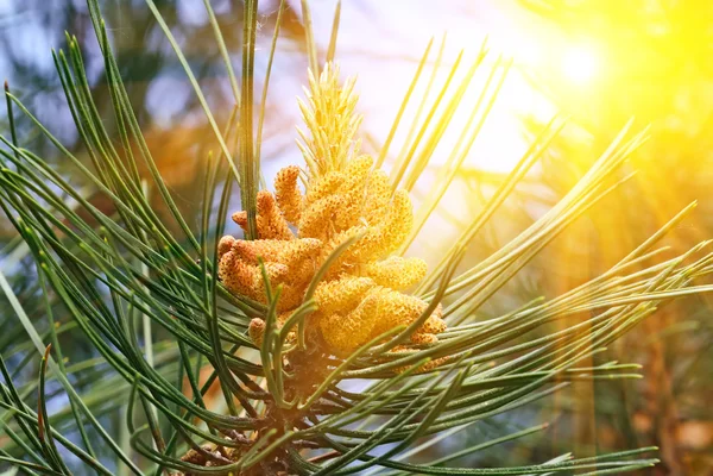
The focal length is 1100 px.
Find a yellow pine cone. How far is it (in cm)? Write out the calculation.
Pixel: (323, 230)
Edge pixels: (311, 80), (347, 354)
Size in the image = √((347 − 311)² + (354 − 80)²) = 276 px
Real size ≈ 7.0 cm
Depth = focal length × real size / size in the image = 1100 × 7.0 / 276 = 27.9 cm
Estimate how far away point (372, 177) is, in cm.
28.7
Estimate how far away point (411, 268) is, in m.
0.280
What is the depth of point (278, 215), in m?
0.282
